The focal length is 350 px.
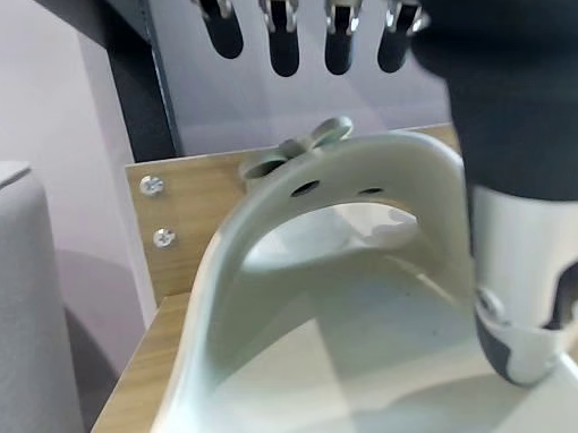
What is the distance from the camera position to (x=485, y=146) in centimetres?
6.0

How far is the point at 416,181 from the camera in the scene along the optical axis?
0.16 metres

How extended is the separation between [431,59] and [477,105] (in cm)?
1.1

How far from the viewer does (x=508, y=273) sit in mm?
70

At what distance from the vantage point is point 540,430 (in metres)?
0.10

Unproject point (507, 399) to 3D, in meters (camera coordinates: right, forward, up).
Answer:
(0.071, 0.110, -0.059)

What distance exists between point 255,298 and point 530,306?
110 millimetres

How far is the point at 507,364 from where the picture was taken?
89mm

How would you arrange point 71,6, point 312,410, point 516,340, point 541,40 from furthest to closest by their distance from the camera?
point 71,6 → point 312,410 → point 516,340 → point 541,40

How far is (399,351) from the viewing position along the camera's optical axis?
13.2 centimetres

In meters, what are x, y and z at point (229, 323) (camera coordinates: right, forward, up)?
(-0.024, 0.146, -0.044)

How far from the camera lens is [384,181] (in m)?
0.16

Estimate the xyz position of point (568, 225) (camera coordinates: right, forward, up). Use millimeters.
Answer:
(49, 59, -1)

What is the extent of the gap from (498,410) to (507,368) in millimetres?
28

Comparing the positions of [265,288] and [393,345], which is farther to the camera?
[265,288]

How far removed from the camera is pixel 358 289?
15.9cm

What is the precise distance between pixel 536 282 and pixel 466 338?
0.258 feet

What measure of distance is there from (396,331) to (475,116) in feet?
0.34

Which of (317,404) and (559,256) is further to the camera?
(317,404)

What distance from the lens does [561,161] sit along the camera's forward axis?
0.174 feet

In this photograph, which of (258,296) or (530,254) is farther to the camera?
(258,296)

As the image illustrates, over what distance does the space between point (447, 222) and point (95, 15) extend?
0.19 metres

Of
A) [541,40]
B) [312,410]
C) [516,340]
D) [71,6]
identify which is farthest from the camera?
[71,6]
